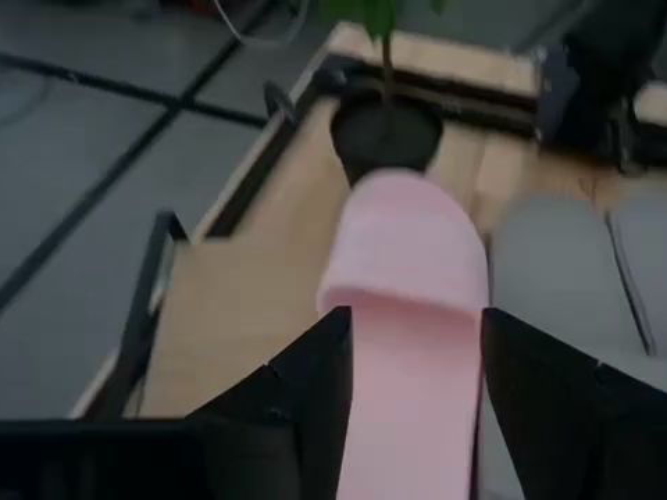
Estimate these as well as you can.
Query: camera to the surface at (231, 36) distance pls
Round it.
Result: 2.4m
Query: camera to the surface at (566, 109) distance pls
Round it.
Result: 0.6m
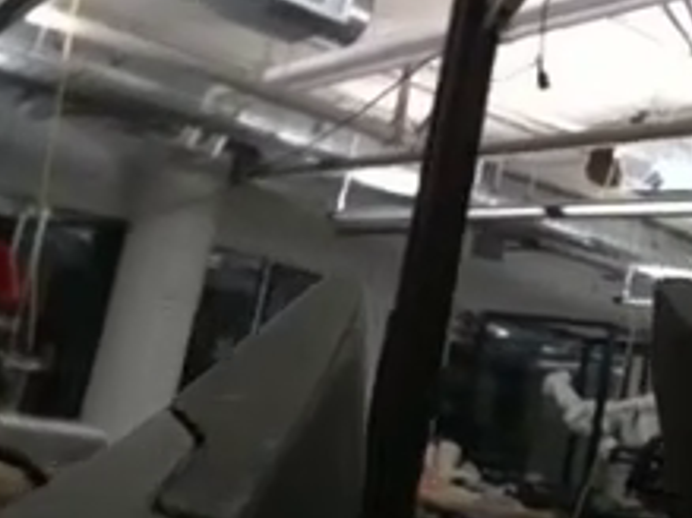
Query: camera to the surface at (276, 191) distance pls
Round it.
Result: 5.6m
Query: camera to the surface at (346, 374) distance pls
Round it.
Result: 0.1m
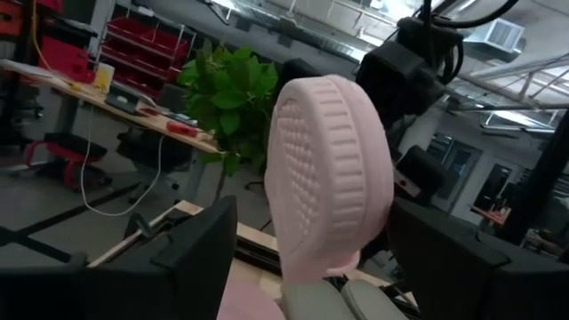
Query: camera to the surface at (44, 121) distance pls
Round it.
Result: 2.9m
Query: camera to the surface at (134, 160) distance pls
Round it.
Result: 2.4m
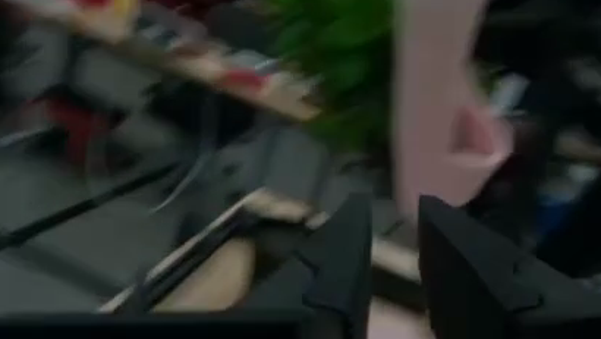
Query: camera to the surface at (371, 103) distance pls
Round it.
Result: 0.4m
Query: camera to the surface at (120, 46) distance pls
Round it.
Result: 2.1m
